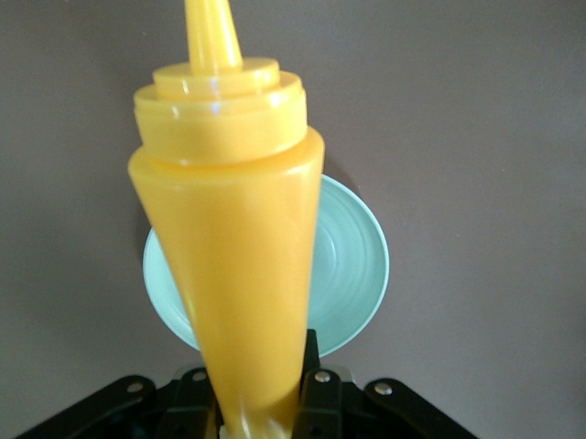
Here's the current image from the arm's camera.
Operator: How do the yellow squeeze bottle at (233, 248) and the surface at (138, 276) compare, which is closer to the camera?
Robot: yellow squeeze bottle at (233, 248)
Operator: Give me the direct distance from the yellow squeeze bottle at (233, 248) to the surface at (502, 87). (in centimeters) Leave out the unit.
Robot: 27.3
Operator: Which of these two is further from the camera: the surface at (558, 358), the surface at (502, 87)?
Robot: surface at (558, 358)
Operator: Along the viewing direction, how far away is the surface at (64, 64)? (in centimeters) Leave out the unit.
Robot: 23.9
